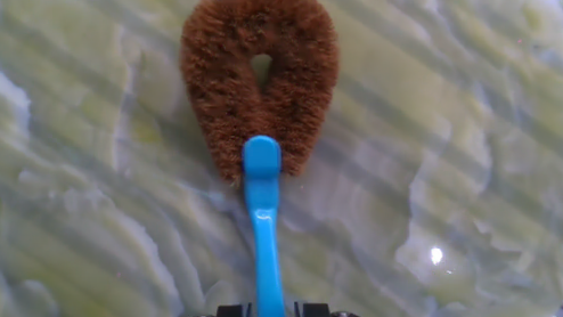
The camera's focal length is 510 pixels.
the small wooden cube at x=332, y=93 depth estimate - can't see any small wooden cube
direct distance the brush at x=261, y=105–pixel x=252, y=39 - 34 mm
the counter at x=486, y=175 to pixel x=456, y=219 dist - 31 mm
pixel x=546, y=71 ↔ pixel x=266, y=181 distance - 179 mm
